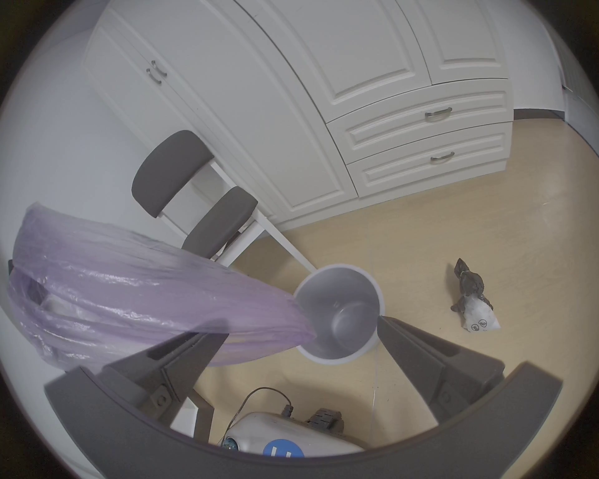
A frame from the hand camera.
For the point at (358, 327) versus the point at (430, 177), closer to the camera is the point at (358, 327).
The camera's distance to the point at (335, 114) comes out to 45.8 cm.
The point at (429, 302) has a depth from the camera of 40.0 cm.
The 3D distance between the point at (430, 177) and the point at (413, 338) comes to 79.7 cm.
